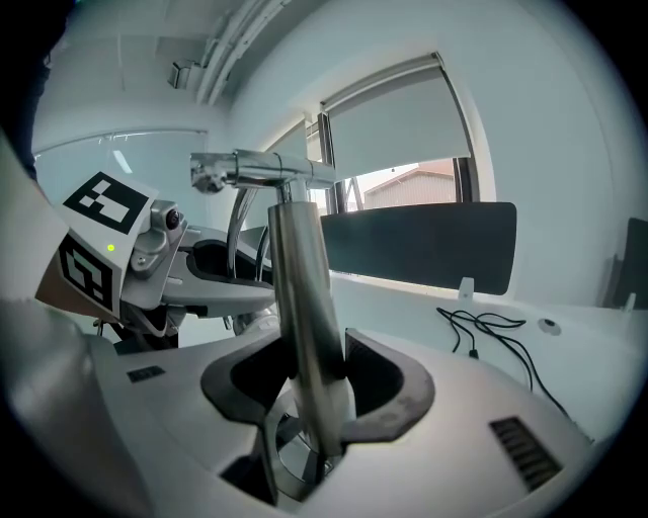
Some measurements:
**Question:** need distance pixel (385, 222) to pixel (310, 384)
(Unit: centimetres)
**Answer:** 46.4

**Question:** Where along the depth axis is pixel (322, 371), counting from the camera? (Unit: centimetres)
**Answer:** 8.0

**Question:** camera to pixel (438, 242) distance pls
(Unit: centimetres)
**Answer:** 35.8

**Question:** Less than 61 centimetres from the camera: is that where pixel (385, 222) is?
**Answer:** yes

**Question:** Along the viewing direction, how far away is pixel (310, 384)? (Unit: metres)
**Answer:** 0.079

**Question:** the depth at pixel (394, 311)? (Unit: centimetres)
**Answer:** 34.9

